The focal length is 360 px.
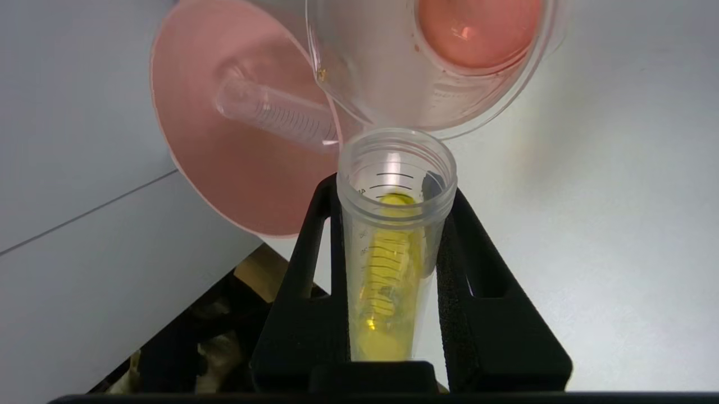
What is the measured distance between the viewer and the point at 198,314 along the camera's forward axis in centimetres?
94.4

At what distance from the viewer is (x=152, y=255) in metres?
0.480

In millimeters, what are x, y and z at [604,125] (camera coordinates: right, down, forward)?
(135, -40, 196)

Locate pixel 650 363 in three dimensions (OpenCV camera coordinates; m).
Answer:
(0.202, 0.113, 0.246)

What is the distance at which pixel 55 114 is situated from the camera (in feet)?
0.850

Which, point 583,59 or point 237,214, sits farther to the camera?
point 237,214

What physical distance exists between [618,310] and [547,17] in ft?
0.632

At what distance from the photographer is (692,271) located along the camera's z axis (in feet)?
0.680

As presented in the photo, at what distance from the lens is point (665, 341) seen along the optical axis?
0.234 m

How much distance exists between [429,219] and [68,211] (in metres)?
0.352

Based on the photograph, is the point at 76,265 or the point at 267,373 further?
the point at 76,265

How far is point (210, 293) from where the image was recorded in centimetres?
99.7

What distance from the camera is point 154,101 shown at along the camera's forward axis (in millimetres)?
237

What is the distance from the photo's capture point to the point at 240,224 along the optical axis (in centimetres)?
25.6

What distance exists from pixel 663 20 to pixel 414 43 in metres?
0.119

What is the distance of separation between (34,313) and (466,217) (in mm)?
442

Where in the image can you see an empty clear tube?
[278, 114]

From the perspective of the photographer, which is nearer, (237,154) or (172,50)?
(172,50)
